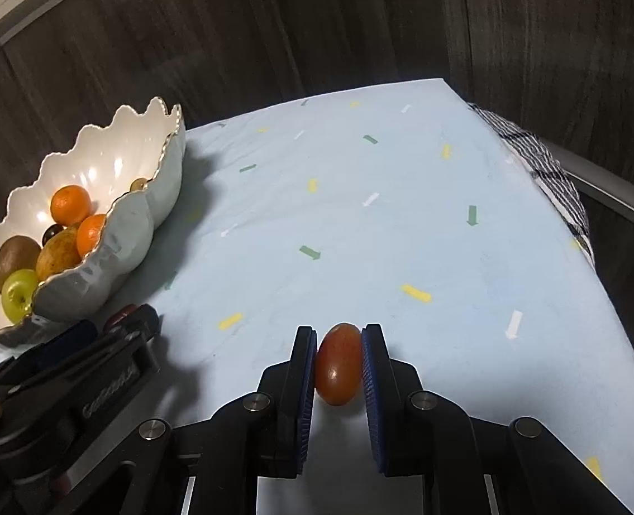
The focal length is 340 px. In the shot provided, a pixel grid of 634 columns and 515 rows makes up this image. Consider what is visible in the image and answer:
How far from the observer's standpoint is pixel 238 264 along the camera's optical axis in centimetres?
20.6

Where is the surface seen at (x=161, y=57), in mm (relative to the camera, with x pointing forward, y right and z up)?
(436, -251, 312)

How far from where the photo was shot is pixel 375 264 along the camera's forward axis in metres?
0.176

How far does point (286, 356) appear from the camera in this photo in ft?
0.515

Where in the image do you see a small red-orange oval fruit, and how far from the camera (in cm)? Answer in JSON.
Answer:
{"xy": [338, 366], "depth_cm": 10.8}

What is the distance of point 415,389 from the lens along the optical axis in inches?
3.23

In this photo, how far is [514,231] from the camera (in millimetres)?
158

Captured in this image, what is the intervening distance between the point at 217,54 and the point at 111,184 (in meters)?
0.310

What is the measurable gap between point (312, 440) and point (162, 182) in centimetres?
17.5

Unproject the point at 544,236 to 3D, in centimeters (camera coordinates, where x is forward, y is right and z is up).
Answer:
(14.8, 11.6, 1.0)

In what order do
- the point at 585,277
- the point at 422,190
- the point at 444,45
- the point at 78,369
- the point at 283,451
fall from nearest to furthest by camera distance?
the point at 283,451
the point at 78,369
the point at 585,277
the point at 422,190
the point at 444,45

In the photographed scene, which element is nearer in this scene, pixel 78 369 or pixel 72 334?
pixel 78 369

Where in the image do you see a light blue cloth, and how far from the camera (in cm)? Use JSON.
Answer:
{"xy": [388, 224], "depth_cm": 19.2}

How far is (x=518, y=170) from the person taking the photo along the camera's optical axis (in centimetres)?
17.7

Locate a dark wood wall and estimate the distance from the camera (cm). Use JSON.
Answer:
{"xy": [556, 0], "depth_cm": 16.2}

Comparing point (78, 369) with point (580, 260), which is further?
point (580, 260)

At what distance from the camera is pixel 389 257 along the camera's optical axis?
0.177 m

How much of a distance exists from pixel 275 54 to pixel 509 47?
434 mm

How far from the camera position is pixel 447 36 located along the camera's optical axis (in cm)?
28.3

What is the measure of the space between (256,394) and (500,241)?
0.141 meters
